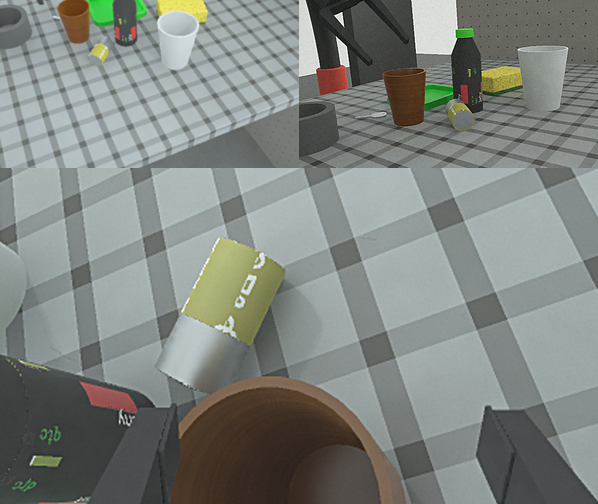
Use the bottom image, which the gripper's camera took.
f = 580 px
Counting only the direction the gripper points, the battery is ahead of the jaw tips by eleven centimetres.
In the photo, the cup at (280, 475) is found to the left of the gripper.
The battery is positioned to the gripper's left.
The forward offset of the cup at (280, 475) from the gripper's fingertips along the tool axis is eight centimetres.
